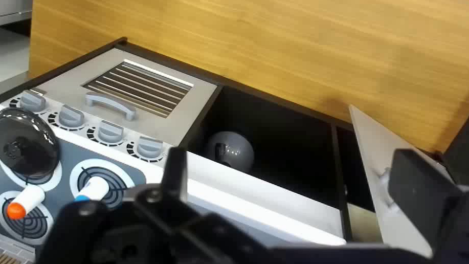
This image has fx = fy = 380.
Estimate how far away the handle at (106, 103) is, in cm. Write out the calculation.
Physical span ≈ 10.1 cm
Edges: (85, 96), (135, 114)
Span in pixels = √((135 − 85)² + (114 − 96)²) = 53 px
Distance from the camera = focal length × physical span / span in pixels = 380 × 10.1 / 53 = 72.4 cm
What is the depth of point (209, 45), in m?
1.00
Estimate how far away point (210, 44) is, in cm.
100.1
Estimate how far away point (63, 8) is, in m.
1.06
